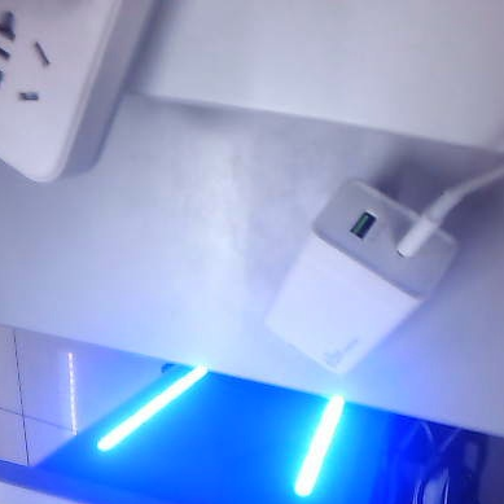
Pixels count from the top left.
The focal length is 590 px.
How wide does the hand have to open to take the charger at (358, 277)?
0.041 m
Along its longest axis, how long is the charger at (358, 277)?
0.069 m
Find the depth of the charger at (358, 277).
0.197 m
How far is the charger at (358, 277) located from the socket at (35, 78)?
0.123 m
